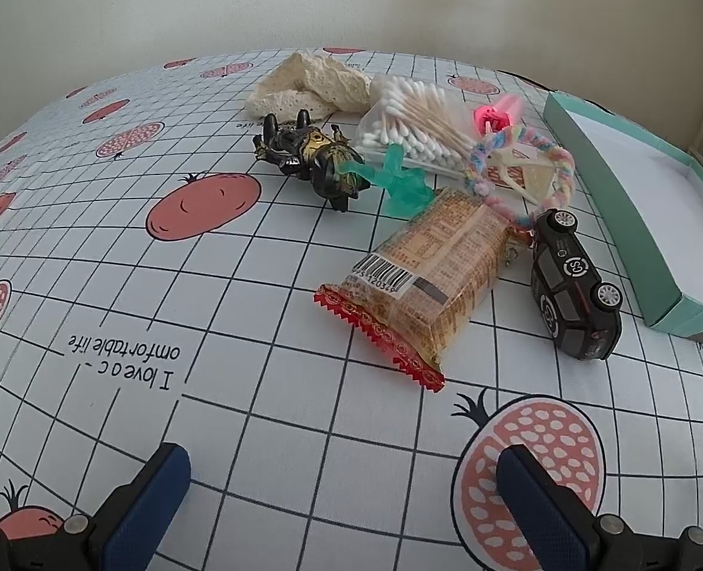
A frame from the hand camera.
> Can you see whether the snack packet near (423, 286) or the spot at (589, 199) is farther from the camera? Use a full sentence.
Of the two, the snack packet near (423, 286) and the spot at (589, 199), the farther is the spot at (589, 199).
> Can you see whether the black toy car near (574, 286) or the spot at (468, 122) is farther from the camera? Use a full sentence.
Of the two, the black toy car near (574, 286) and the spot at (468, 122), the farther is the spot at (468, 122).
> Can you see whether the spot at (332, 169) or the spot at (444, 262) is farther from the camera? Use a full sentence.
Of the two, the spot at (332, 169) and the spot at (444, 262), the farther is the spot at (332, 169).
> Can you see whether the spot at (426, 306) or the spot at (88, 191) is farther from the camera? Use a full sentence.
Of the two, the spot at (426, 306) and the spot at (88, 191), the farther is the spot at (88, 191).
